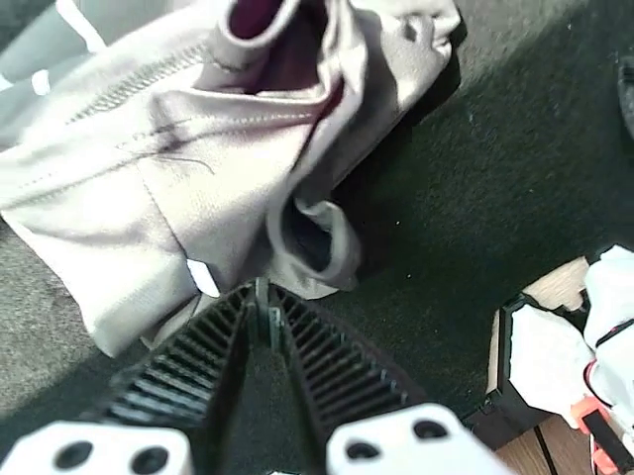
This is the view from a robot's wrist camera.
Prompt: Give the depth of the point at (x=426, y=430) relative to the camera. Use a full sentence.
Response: The point at (x=426, y=430) is at a depth of 3.1 in.

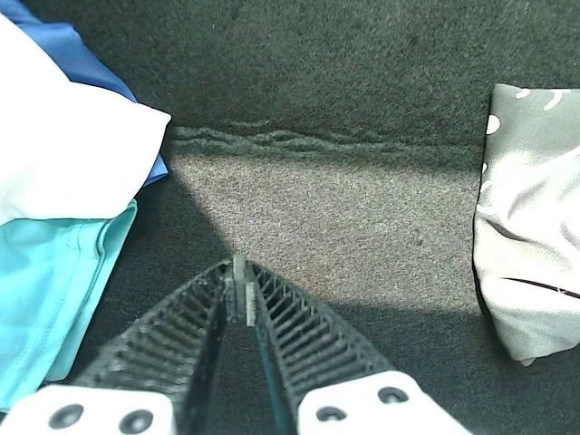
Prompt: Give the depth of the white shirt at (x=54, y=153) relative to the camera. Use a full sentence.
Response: The white shirt at (x=54, y=153) is at a depth of 7.7 in.

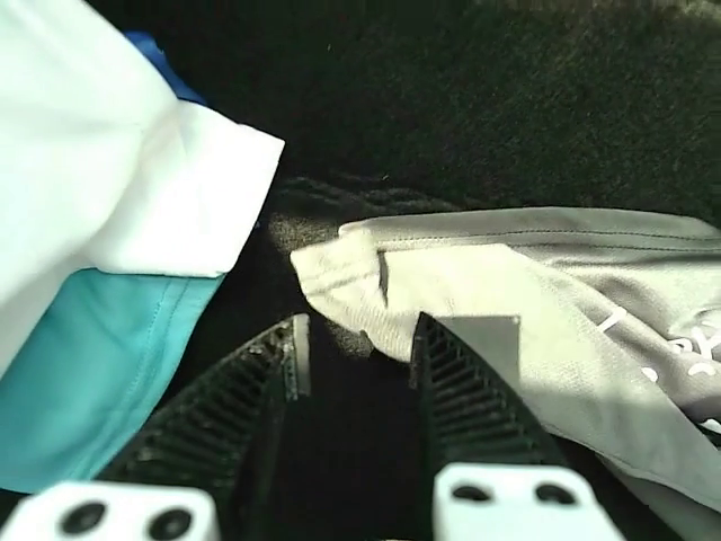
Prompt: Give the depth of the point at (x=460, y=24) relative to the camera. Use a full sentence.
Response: The point at (x=460, y=24) is at a depth of 7.5 in.

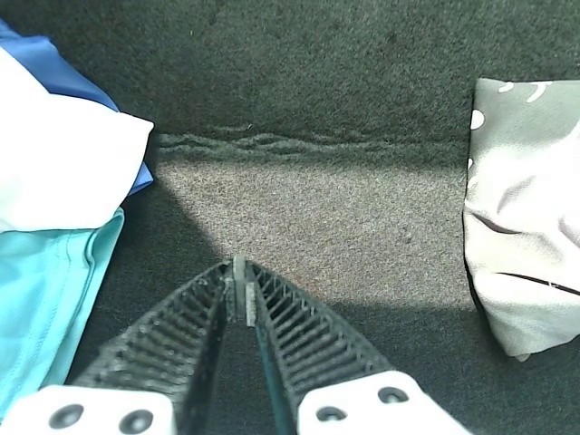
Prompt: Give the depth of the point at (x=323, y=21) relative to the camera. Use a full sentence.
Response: The point at (x=323, y=21) is at a depth of 8.5 in.

